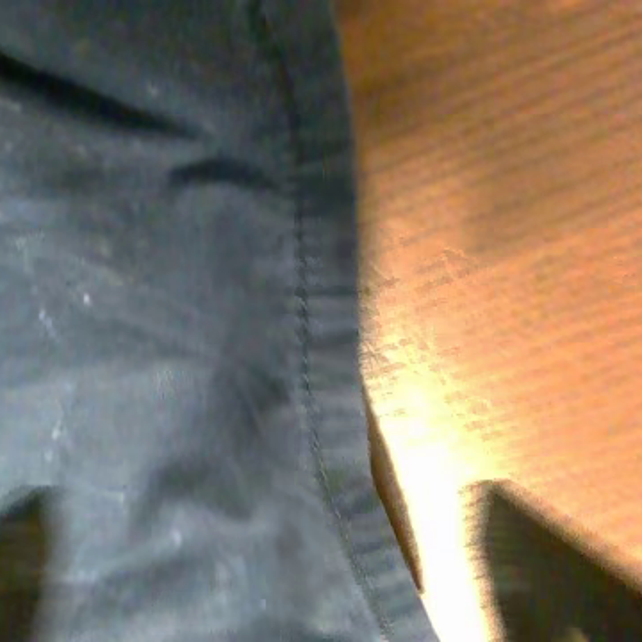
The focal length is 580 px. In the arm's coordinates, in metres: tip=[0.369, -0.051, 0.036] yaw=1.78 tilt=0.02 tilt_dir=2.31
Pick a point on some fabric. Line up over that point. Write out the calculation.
Fabric: at (25, 243)
Spot straight below the gripper: (257, 375)
Gap right in the picture ≈ -0.051 m
Gap up in the picture ≈ 0.033 m
Picture right, in the arm's axes = (cos(yaw), sin(yaw)) = (cos(1.78), sin(1.78)) = (-0.208, 0.978)
Picture up, in the arm's axes = (-sin(yaw), cos(yaw)) = (-0.978, -0.208)
Move = gap right × picture right + gap up × picture up = -0.051 × (-0.208, 0.978) + 0.033 × (-0.978, -0.208) = (-0.022, -0.057) m
Goal = tip + move = (0.369, -0.051) + (-0.022, -0.057) = (0.347, -0.108) m
Length of the move = √((-0.022)² + (-0.057)²) = 0.061 m
Lined up before the move (within 0.02 m)? 0.061 ≥ 0.02, so no
